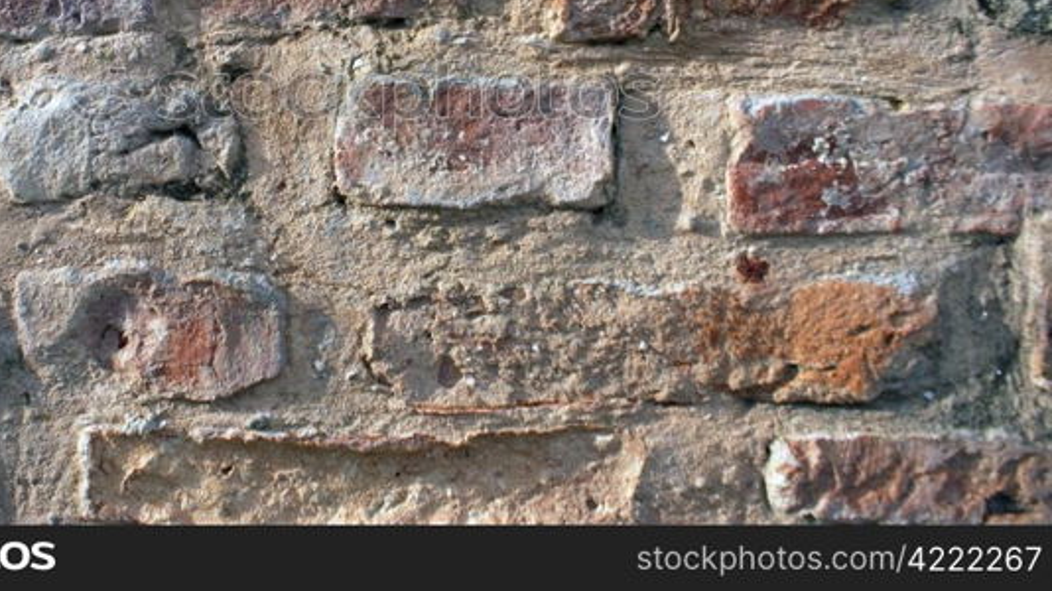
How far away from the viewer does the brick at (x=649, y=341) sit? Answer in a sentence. From the lens, the brick at (x=649, y=341) is about 35.9 inches away.
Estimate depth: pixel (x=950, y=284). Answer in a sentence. Pixel (x=950, y=284) is at a depth of 35.7 inches.
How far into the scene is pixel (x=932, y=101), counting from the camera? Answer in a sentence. The camera sees pixel (x=932, y=101) at a depth of 35.9 inches.
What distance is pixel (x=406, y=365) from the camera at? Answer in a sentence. Pixel (x=406, y=365) appears at a camera distance of 36.2 inches.
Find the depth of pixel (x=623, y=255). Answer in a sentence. The scene depth at pixel (x=623, y=255) is 36.2 inches.
